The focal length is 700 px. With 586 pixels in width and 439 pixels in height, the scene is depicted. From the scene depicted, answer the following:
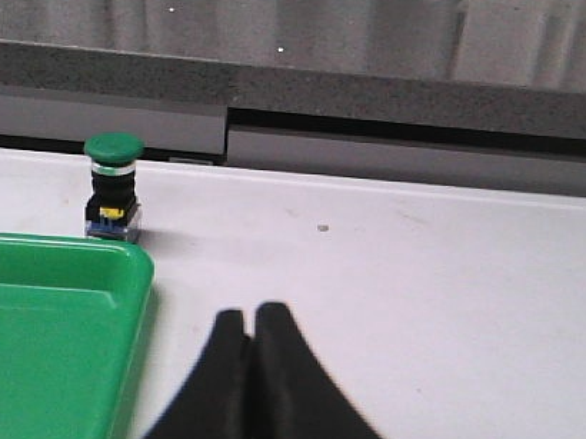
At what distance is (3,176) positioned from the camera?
1.860 ft

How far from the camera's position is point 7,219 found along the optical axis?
51.0 cm

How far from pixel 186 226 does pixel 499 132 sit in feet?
0.93

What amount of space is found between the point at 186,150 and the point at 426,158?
213mm

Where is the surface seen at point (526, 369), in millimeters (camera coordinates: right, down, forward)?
(135, 86, 425)

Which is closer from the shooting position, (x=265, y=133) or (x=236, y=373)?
(x=236, y=373)

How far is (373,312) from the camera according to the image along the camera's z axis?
1.502 ft

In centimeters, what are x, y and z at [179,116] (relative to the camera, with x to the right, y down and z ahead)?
(-9.9, -8.9, 60.0)

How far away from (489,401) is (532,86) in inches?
11.74

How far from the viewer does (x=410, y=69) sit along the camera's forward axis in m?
0.60

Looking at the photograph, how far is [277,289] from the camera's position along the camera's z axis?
1.540ft

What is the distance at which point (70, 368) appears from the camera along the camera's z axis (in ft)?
1.27

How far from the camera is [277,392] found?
0.09m

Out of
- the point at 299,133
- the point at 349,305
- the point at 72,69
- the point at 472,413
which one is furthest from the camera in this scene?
the point at 299,133

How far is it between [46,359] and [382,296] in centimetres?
21.5

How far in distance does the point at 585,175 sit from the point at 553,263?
0.14 metres

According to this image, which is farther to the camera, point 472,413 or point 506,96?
point 506,96

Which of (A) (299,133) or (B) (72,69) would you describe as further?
(A) (299,133)

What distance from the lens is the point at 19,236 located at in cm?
44.3

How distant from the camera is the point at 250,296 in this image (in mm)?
460

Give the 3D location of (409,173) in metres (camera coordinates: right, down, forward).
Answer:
(0.104, -0.041, 0.631)

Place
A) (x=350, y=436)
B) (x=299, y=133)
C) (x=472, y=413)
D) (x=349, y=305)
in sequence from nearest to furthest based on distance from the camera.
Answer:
(x=350, y=436), (x=472, y=413), (x=349, y=305), (x=299, y=133)

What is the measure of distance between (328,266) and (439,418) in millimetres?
146
